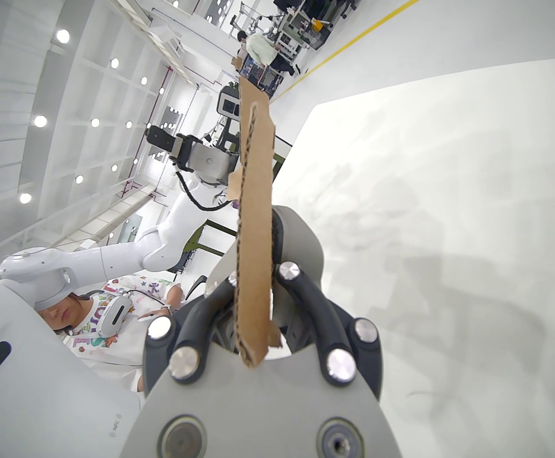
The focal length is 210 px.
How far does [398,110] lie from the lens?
299 millimetres

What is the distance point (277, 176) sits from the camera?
68.9 cm

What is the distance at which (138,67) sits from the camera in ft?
14.322

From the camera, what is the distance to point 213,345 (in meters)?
0.066

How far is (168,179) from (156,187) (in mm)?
550

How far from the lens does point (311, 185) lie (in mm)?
462

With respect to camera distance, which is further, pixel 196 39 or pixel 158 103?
pixel 158 103

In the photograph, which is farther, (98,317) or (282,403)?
(98,317)

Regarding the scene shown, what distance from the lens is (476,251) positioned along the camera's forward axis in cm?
16.2

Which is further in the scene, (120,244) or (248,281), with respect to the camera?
(120,244)

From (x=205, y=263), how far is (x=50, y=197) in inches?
142.42

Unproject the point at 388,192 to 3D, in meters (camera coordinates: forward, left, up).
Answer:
(0.268, -0.144, 0.048)

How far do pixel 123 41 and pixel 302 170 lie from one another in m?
5.757

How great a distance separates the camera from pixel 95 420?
325mm

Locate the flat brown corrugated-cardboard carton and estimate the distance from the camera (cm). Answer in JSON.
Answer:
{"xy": [255, 172], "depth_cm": 8.2}

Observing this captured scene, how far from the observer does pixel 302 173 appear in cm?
52.4

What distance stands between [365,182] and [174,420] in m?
0.330

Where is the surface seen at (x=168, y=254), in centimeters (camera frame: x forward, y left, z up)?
(55.6, 29.6, -6.7)
